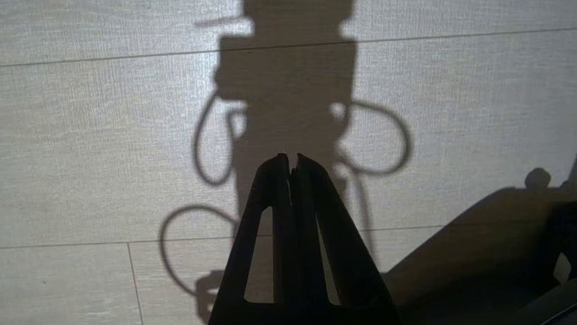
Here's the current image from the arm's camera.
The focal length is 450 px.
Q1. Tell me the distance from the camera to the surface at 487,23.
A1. About 44.2 cm.

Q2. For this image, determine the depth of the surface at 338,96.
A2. 45.2 cm or so.

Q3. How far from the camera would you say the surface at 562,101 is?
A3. Around 46.8 cm.

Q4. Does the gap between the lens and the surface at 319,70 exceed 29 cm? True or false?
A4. true

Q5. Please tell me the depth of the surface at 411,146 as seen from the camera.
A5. That's 47.2 cm.

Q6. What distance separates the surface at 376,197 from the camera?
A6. I'd say 48.5 cm.

